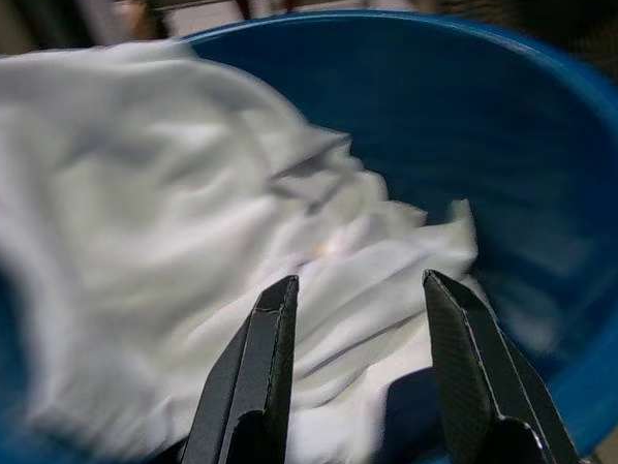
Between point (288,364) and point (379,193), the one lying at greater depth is point (379,193).
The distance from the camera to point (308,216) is 29.6 centimetres.
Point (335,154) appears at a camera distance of 32.7 centimetres.
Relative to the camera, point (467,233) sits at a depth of 29.1 centimetres.
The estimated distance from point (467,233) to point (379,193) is 7.6 centimetres.
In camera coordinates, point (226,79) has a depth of 27.0 centimetres.
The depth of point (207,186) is 25.8 centimetres.
